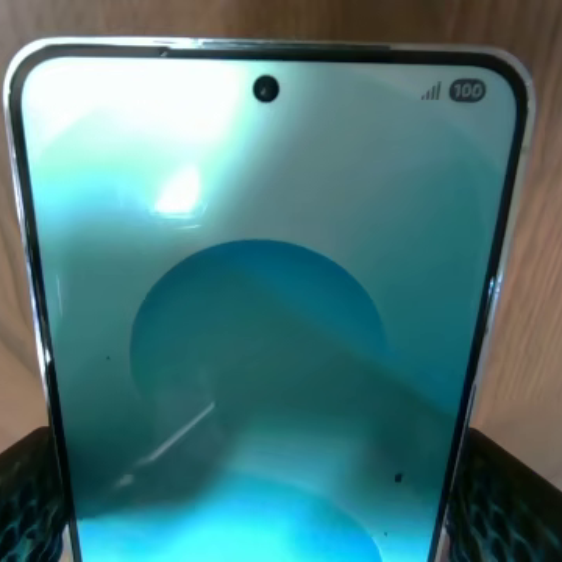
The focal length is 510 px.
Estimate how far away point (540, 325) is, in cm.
31.7
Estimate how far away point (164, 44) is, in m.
0.066
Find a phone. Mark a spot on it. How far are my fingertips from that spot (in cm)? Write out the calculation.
Where the fingertips would meet: pixel (244, 461), depth: about 9.5 cm
Phone: pixel (267, 184), depth: about 7.1 cm
Forward = object depth - fingertip depth = 7.1 - 9.5 = -2.4 cm
Right of the fingertips: about 0.4 cm
Down from the fingertips: about -4.7 cm
Total distance = sqrt(forward^2 + right^2 + down^2) = sqrt((-2.4)^2 + 0.4^2 + (-4.7)^2) = 5.3 cm
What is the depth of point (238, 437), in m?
0.087
